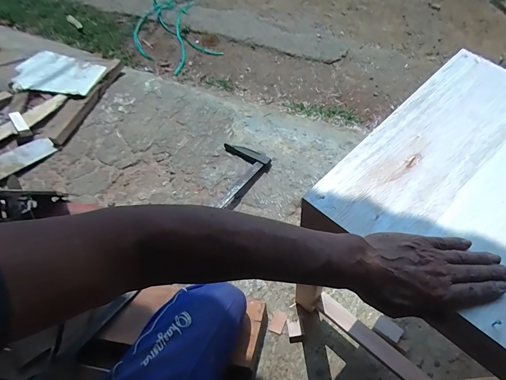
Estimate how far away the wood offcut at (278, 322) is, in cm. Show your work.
Edge pixels: (281, 311), (273, 333)
Physical size ≈ 6.0 cm
Apparent size = sqrt((281 - 273)^2 + (333 - 311)^2) = 23 px
Focal length ≈ 310 px
Distance from the camera = focal length * physical size / apparent size = 310 * 6.0 / 23 = 80.9 cm
